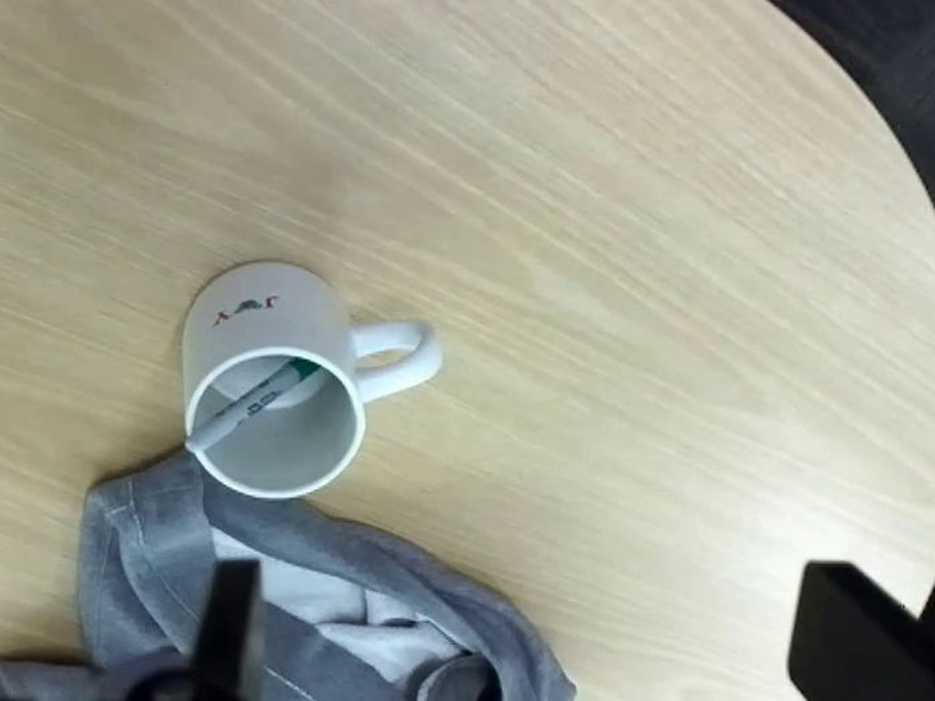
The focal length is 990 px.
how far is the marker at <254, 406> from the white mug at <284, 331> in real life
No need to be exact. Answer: They're about 46mm apart.
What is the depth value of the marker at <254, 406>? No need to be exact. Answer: Somewhere near 511mm.
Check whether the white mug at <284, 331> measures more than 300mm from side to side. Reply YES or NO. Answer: NO
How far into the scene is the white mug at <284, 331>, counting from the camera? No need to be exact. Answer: It's 486mm away.
